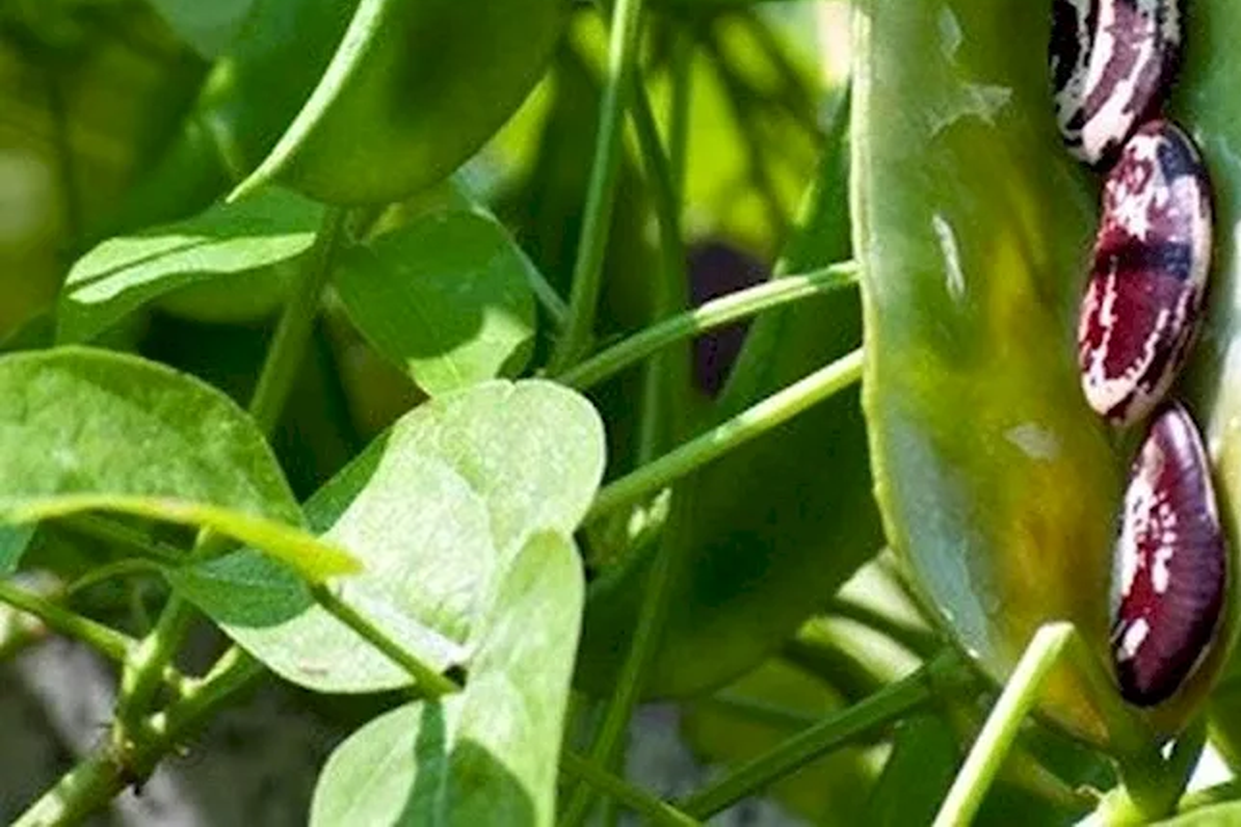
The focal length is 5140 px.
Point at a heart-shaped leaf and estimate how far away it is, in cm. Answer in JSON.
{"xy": [417, 533], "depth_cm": 39.8}
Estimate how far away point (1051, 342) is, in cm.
41.0
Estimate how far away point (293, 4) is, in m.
0.498
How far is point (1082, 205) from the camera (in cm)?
41.8
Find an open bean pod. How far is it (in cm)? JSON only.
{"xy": [1035, 207], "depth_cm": 41.6}
